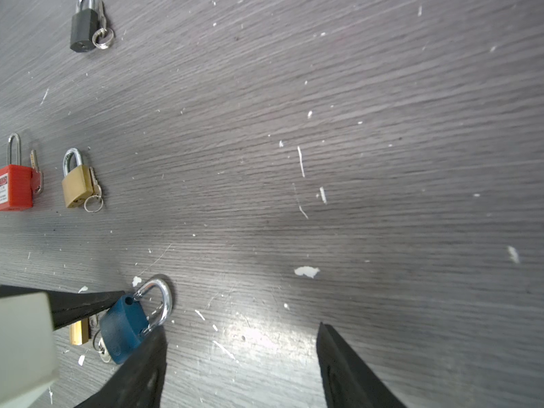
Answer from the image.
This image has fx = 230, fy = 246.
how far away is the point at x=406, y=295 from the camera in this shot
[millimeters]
approx. 113 mm
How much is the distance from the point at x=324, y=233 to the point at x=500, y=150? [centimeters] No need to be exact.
approx. 8 cm
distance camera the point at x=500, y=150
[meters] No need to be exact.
approx. 0.11 m
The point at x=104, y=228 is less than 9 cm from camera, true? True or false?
false
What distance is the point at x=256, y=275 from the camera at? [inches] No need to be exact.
approx. 5 in
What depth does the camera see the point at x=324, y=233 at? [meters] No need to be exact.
approx. 0.13 m
